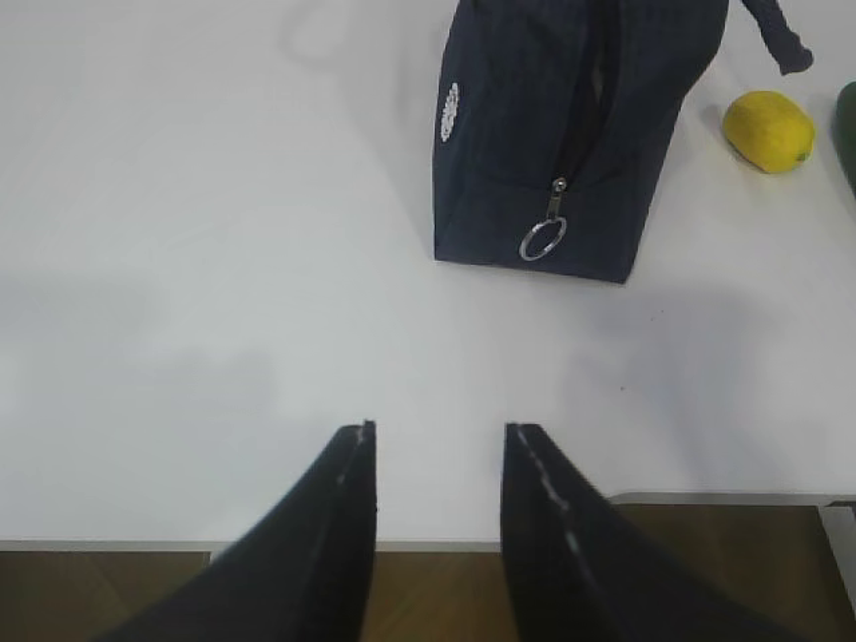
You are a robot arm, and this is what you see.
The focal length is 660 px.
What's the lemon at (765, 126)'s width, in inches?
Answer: around 2.1 inches
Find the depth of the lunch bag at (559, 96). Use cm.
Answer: around 24.1 centimetres
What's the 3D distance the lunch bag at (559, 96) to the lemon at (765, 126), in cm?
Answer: around 21.5 centimetres
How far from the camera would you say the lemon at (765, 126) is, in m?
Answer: around 0.392 metres
